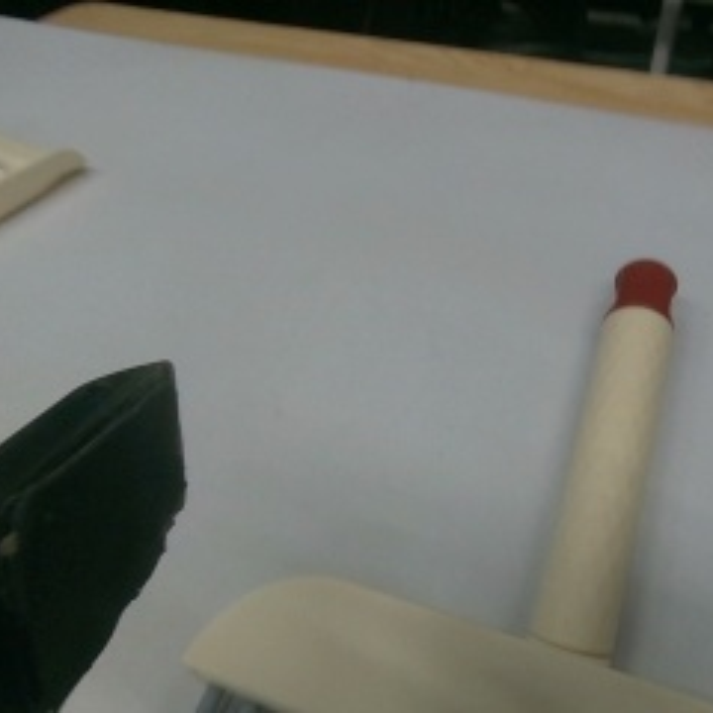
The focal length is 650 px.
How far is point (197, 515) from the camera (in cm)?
19.3
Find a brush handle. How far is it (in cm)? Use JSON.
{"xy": [586, 568], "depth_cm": 16.5}
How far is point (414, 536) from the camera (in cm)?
18.4
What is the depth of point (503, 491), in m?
0.192
